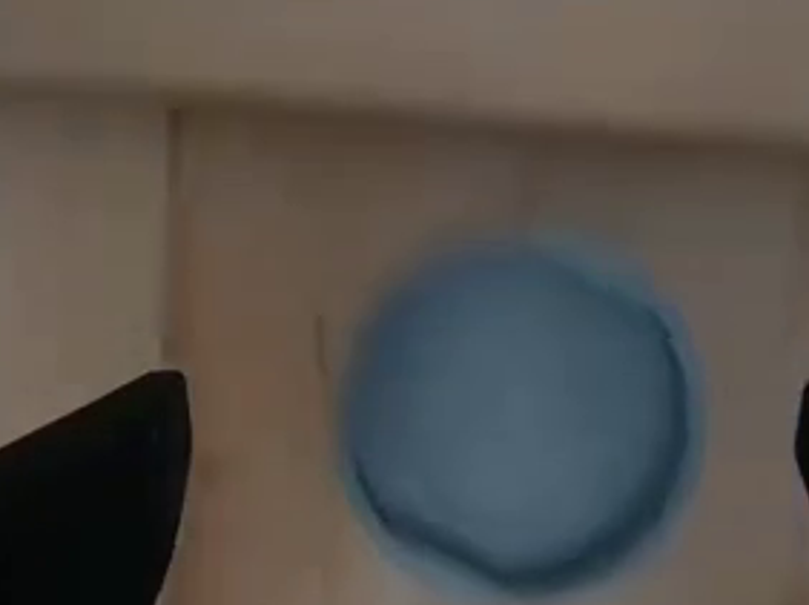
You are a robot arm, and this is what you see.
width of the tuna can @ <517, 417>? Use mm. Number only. 65
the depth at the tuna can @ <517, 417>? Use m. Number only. 0.170
